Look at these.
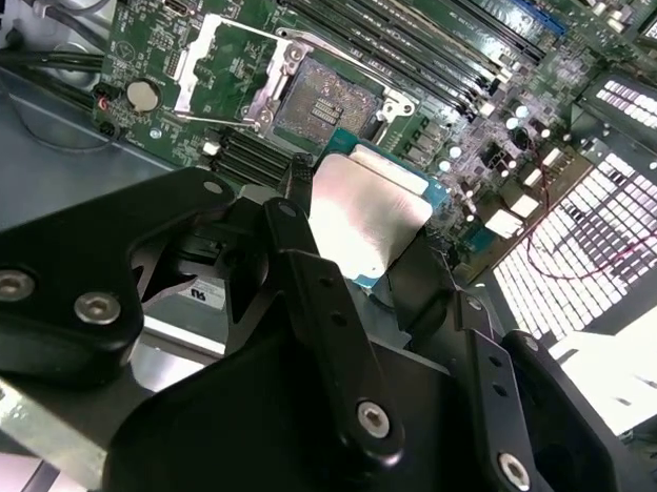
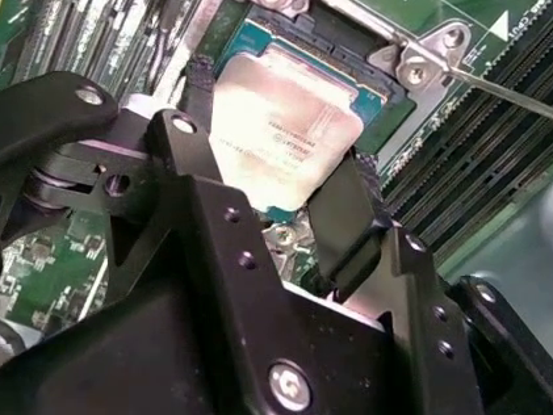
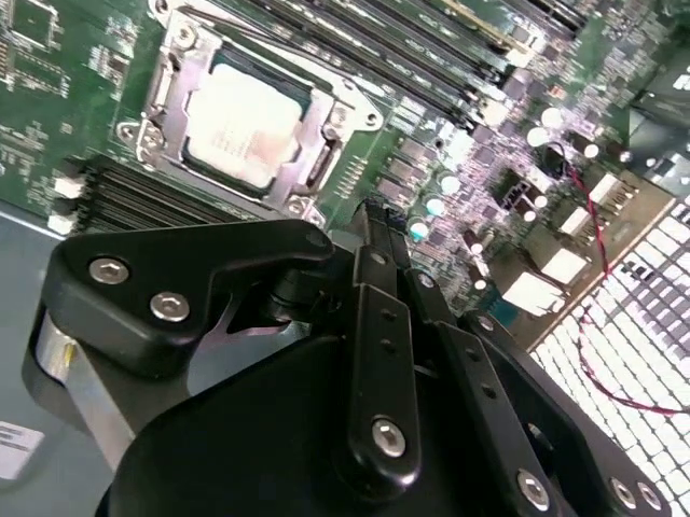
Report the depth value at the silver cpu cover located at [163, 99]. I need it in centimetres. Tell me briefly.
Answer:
The silver cpu cover located at [163, 99] sits about 17.8 cm away.
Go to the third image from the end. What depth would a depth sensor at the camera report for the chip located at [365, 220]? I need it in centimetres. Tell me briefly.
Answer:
About 14.8 cm.
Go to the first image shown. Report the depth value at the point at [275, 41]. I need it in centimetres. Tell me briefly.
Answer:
It's roughly 26.0 cm from the lens.
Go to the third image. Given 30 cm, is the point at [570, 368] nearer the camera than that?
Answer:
Yes
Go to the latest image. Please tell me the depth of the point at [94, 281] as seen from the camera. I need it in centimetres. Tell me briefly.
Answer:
Roughly 6.8 cm.
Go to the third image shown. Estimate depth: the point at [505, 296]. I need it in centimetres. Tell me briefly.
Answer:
Depth: 19.8 cm.
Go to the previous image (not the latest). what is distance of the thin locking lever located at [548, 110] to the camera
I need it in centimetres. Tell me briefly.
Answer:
Looks like 11.6 cm.
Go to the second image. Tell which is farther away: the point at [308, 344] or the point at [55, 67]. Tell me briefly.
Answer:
The point at [55, 67] lies farther out.
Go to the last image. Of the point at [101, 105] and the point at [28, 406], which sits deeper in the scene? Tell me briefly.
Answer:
The point at [101, 105] is more distant.
